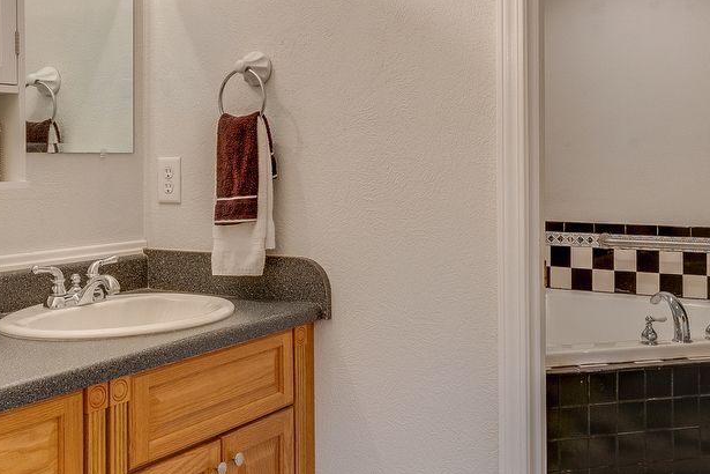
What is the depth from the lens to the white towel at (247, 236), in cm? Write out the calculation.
Opposite edges: (248, 114), (242, 276)
Real span across the view ≈ 37.7 cm
Span in pixels = √((248 − 242)² + (276 − 114)²) = 162 px
Focal length ≈ 950 px
Depth = focal length × real span ÷ span in pixels = 950 × 37.7 ÷ 162 = 221.1 cm
